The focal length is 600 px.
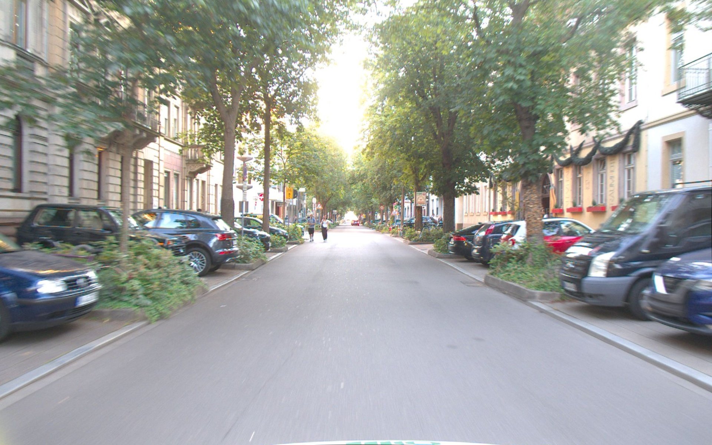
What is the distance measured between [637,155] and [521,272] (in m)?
9.81

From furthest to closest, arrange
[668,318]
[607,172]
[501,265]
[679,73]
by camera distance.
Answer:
[607,172] > [679,73] > [501,265] > [668,318]

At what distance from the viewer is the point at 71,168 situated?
68.7 feet

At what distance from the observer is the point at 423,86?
73.6ft

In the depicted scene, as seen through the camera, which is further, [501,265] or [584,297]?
[501,265]

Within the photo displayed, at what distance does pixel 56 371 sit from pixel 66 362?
365mm

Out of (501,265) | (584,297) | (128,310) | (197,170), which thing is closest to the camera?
(128,310)

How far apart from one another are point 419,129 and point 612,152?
28.0ft

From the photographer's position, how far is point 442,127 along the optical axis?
2268 cm

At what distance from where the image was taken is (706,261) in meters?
7.14

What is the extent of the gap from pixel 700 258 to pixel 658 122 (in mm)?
14091

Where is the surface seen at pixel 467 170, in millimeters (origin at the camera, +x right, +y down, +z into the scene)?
(3987, -1763, 22696)

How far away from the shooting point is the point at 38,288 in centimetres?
694

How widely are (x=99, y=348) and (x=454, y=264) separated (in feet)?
50.5

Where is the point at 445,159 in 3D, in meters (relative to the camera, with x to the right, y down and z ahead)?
(3.49, -2.39, 25.09)

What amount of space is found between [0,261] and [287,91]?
22493 millimetres

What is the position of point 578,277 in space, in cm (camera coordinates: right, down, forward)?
(348, 89, 962)

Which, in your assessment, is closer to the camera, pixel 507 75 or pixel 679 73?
pixel 507 75

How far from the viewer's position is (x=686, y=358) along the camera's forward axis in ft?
22.4

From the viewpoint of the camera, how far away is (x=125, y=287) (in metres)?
9.22

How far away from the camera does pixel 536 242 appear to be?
14614 mm

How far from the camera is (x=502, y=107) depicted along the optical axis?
14730 mm

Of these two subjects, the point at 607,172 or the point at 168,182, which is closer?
the point at 607,172
